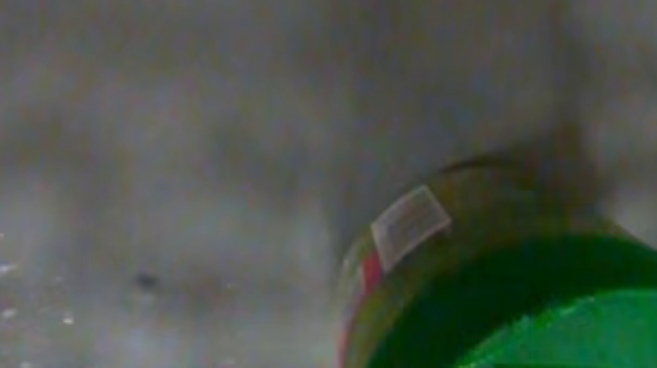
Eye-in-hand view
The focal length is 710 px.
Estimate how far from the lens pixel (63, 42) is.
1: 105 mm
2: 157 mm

2

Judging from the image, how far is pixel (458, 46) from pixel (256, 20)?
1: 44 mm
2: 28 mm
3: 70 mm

1

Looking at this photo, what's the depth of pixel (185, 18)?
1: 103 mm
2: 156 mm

2

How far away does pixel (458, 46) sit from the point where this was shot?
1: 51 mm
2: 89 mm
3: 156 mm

3

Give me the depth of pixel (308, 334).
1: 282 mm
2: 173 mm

2

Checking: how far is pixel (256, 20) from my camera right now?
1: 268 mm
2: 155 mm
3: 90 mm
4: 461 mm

2

